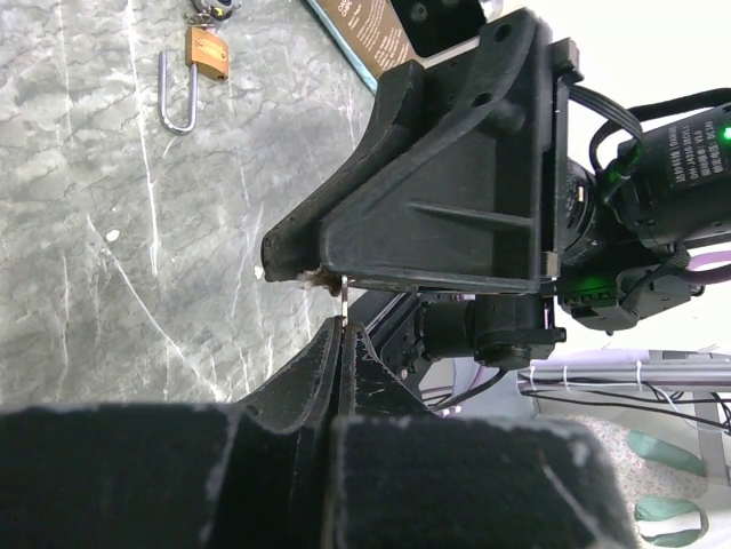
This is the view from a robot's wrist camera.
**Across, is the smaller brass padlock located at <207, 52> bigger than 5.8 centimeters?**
no

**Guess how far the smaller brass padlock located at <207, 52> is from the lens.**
approximately 31.0 centimeters

